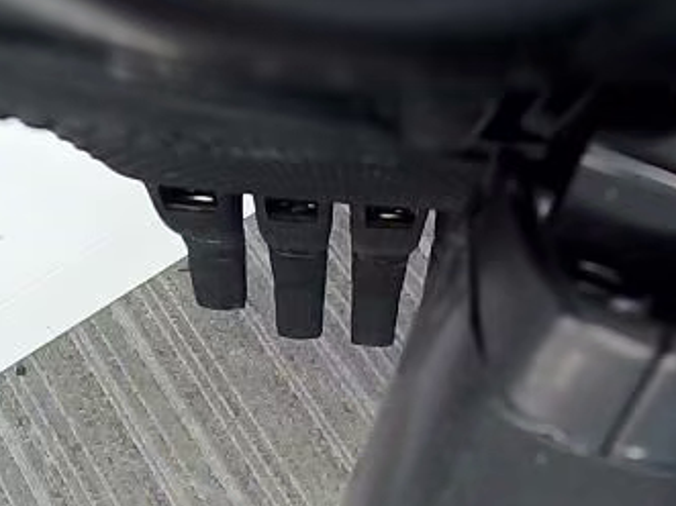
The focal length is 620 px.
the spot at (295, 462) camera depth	68 centimeters
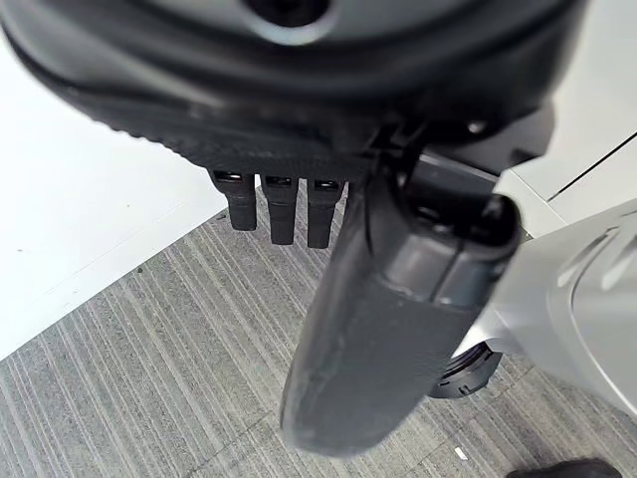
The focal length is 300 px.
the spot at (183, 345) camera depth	70 centimeters
